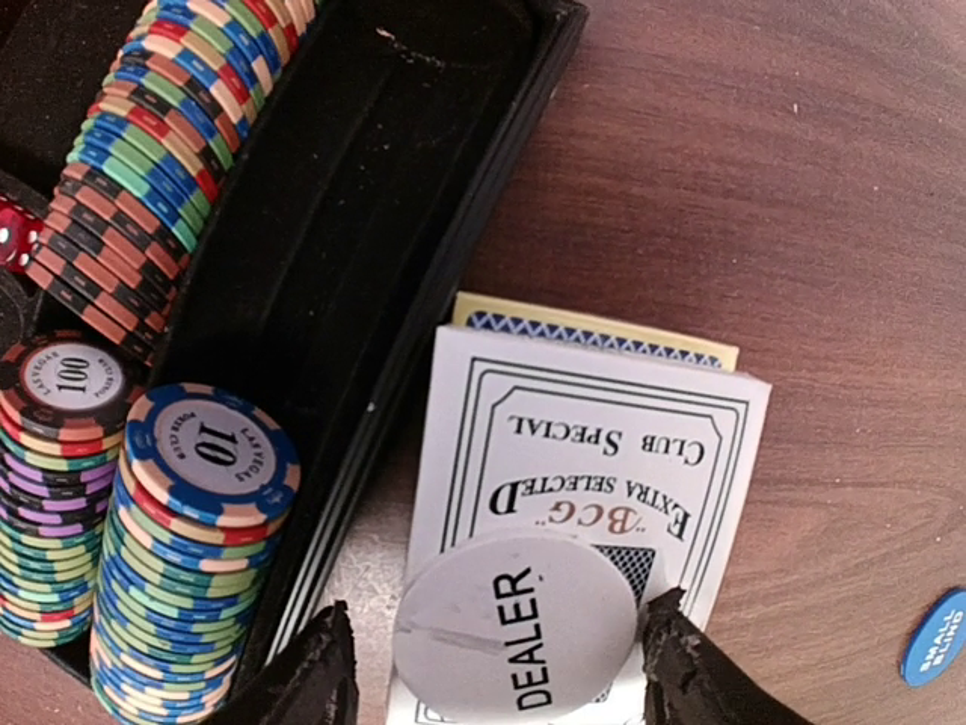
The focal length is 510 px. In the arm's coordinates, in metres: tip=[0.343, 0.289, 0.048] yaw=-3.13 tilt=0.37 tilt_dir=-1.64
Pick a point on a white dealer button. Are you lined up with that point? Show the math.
White dealer button: at (518, 623)
Spot straight below the gripper: (499, 633)
Gap right in the image ~ 0.004 m
Gap up in the image ~ 0.005 m
Image right, in the arm's axes = (cos(yaw), sin(yaw)) = (cos(-3.13), sin(-3.13)) = (-1.000, -0.012)
Image up, in the arm's axes = (-sin(yaw), cos(yaw)) = (0.012, -1.000)
Move = gap right * image right + gap up * image up = 0.004 * (-1.000, -0.012) + 0.005 * (0.012, -1.000) = (-0.004, -0.005) m
Target = tip + move = (0.343, 0.289) + (-0.004, -0.005) = (0.339, 0.284) m
Length of the move = sqrt((-0.004)**2 + (-0.005)**2) = 0.006 m
Lined up (within 0.02 m)? 0.006 < 0.02, so yes
